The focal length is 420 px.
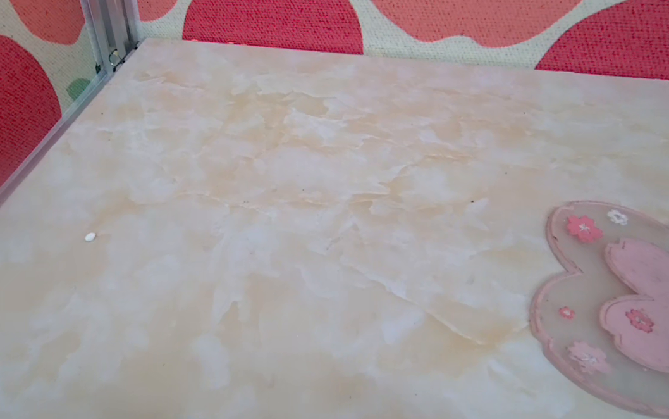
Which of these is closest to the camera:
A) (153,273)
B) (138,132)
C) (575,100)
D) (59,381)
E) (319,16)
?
(59,381)

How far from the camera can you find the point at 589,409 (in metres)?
0.193

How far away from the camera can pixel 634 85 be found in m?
0.392

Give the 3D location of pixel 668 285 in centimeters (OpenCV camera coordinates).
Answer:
(15.6, 3.6, 24.6)

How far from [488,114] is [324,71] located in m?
0.129

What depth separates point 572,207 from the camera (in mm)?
281

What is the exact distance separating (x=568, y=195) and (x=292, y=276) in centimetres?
17.5

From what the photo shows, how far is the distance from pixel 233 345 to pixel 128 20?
0.373 m

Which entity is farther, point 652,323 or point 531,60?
point 531,60

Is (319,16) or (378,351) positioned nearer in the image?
(378,351)

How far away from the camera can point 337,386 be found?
0.180m

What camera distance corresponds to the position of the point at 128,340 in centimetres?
17.8

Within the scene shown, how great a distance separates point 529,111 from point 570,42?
119 millimetres

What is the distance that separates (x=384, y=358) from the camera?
193mm

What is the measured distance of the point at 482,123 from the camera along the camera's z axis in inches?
13.19

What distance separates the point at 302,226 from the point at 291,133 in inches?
3.43

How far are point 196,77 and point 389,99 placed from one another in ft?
0.513

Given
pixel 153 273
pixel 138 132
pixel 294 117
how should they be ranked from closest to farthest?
1. pixel 153 273
2. pixel 138 132
3. pixel 294 117

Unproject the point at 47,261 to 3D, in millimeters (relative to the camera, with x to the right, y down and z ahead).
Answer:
(-155, 26, 200)

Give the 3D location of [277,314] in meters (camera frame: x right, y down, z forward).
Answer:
(-0.028, 0.047, 0.200)

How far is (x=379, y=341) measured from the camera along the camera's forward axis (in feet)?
0.653

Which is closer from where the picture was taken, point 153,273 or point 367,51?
point 153,273

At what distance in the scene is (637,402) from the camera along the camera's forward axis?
0.199 m
